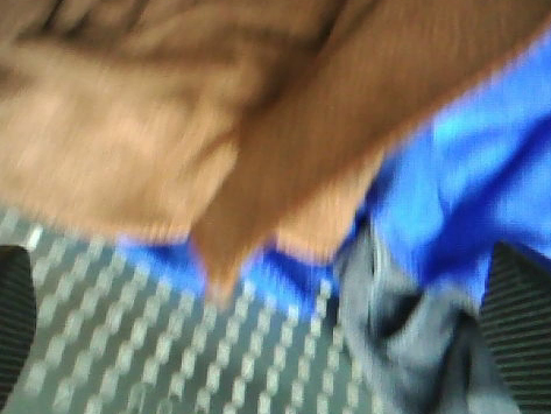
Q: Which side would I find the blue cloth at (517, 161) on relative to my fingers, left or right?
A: Right.
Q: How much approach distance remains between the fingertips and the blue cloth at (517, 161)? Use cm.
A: ~6cm.
